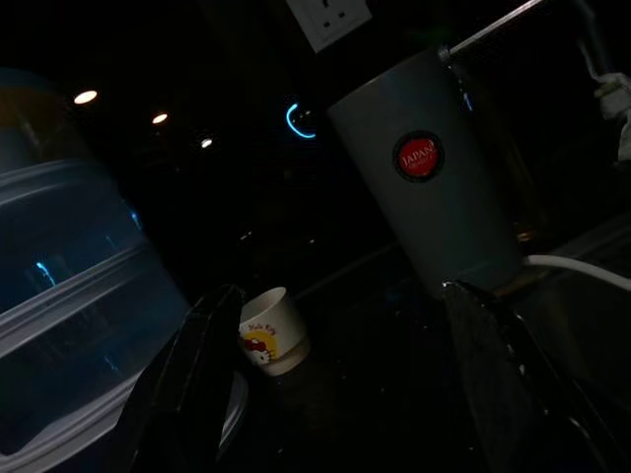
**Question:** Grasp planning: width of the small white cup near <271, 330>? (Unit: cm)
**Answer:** 7.8

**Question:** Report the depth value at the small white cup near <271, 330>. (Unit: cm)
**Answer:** 47.1

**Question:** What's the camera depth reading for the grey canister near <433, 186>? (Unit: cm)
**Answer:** 38.7

